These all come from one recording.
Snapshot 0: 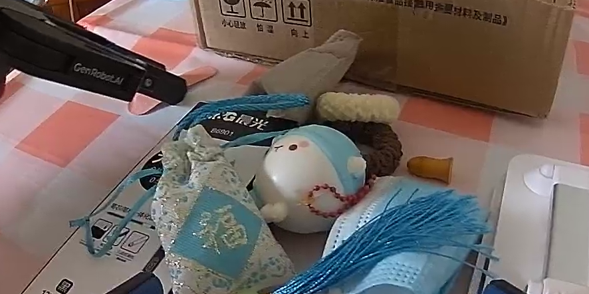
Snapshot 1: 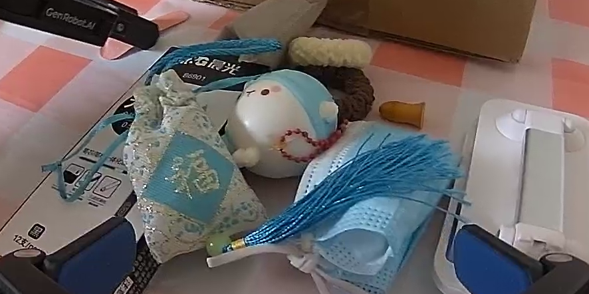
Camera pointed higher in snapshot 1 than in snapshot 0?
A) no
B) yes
A)
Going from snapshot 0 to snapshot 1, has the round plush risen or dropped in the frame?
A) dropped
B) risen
B)
